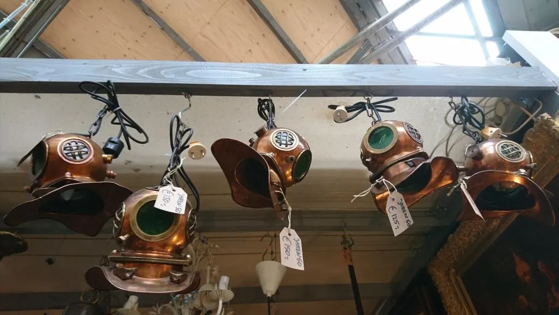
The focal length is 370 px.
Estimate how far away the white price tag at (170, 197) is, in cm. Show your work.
Endpoints: (157, 194), (186, 202)
Real size: about 8.7 cm
Size in the image = sqrt((186 - 157)^2 + (202 - 194)^2) = 30 px
Distance from the camera = focal length * real size / size in the image = 370 * 8.7 / 30 = 107.3 cm
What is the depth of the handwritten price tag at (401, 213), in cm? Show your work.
Endpoints: (390, 192), (405, 230)
Real size: about 13.0 cm
Size in the image = sqrt((405 - 390)^2 + (230 - 192)^2) = 41 px
Distance from the camera = focal length * real size / size in the image = 370 * 13.0 / 41 = 117.3 cm
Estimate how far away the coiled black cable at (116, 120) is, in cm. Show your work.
Endpoints: (83, 81), (130, 150)
Real size: about 30.3 cm
Size in the image = sqrt((130 - 83)^2 + (150 - 81)^2) = 83 px
Distance from the camera = focal length * real size / size in the image = 370 * 30.3 / 83 = 135.1 cm
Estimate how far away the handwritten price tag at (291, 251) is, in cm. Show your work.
Endpoints: (288, 227), (293, 268)
Real size: about 12.4 cm
Size in the image = sqrt((293 - 288)^2 + (268 - 227)^2) = 41 px
Distance from the camera = focal length * real size / size in the image = 370 * 12.4 / 41 = 111.9 cm
